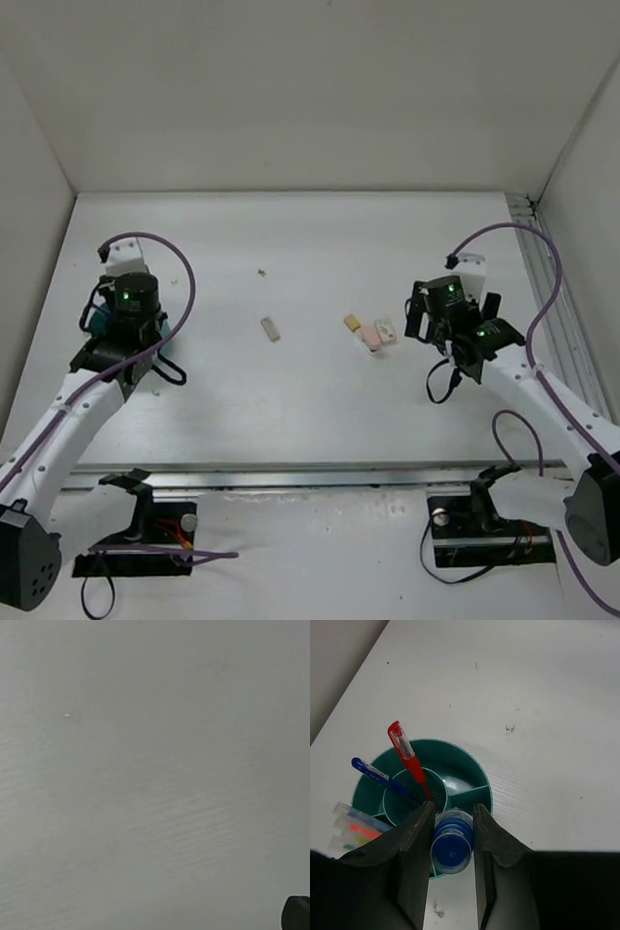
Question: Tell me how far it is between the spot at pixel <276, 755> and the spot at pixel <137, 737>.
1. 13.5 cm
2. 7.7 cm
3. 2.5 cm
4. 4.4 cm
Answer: 2. 7.7 cm

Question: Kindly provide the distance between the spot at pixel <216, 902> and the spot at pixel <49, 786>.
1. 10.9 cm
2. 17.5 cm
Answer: 1. 10.9 cm

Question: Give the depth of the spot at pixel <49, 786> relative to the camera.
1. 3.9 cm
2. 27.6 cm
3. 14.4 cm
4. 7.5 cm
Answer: 2. 27.6 cm

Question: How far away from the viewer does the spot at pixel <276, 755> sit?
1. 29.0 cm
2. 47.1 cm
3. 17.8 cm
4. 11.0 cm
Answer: 1. 29.0 cm

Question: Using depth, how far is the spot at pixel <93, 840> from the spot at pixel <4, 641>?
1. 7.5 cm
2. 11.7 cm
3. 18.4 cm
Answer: 2. 11.7 cm

